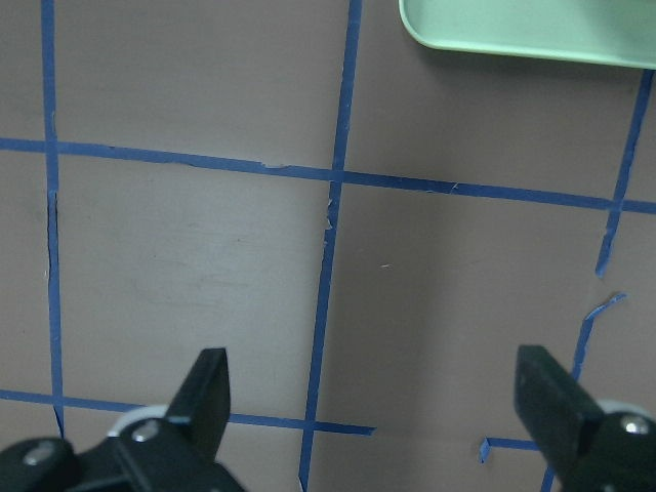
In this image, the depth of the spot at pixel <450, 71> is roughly 38.4cm.
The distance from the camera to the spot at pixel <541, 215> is 41.0cm.
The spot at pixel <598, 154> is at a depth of 39.8cm.
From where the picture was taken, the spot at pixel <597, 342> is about 43.6cm away.
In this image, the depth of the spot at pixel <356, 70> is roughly 38.4cm.
